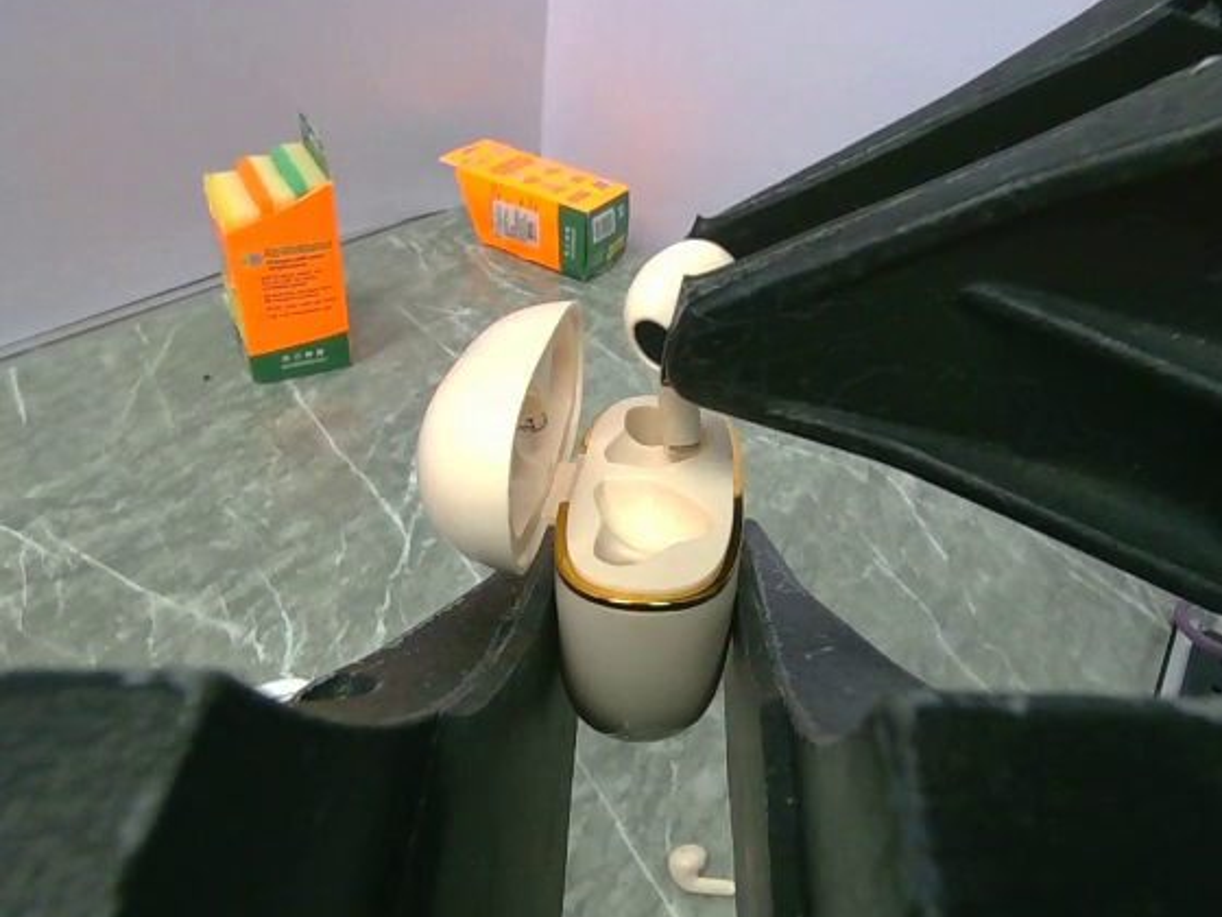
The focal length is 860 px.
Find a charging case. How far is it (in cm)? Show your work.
Position in the image: (647, 514)
Edge pixels: (477, 339), (724, 659)
Size in the image = √((724 − 477)² + (659 − 339)²) = 404 px
True size ≈ 4.9 cm
Distance = focal length × true size ÷ size in the image = 860 × 4.9 ÷ 404 = 10.4 cm
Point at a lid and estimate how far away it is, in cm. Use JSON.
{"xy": [496, 437], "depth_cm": 9.1}
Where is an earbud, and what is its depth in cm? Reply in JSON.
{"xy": [686, 859], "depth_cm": 37.3}
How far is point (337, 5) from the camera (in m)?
0.669
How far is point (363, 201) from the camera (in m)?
0.778
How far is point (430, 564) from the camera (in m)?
0.487
